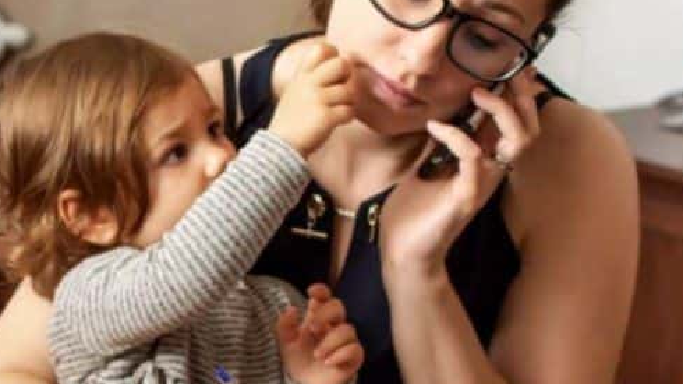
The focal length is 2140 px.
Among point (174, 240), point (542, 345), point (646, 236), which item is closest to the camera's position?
point (174, 240)

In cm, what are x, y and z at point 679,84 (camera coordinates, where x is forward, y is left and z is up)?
(378, -59, 19)

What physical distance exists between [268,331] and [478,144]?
21 centimetres

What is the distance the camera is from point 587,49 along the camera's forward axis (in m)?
3.91

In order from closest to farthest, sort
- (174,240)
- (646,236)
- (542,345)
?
(174,240)
(542,345)
(646,236)

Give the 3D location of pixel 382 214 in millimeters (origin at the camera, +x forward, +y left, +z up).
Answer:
(1619, -31, -17)

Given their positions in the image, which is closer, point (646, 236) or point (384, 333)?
point (384, 333)

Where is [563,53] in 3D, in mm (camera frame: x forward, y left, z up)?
(3955, -406, 252)

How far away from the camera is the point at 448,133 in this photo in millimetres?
1485

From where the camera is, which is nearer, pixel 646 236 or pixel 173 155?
pixel 173 155

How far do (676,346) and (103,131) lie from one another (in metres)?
1.85

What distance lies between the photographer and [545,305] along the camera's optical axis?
5.50 feet

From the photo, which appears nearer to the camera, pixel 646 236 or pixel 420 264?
pixel 420 264

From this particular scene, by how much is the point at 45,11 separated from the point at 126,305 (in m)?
2.90

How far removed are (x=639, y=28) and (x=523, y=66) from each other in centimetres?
233

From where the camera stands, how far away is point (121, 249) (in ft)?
5.08

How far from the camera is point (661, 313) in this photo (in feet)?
10.7

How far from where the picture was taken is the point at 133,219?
1.58 meters

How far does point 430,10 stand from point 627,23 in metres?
2.39

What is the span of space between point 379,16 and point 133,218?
0.79 ft

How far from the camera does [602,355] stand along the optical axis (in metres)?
1.68

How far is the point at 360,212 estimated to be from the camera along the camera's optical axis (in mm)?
1685

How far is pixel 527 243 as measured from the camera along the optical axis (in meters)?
1.70
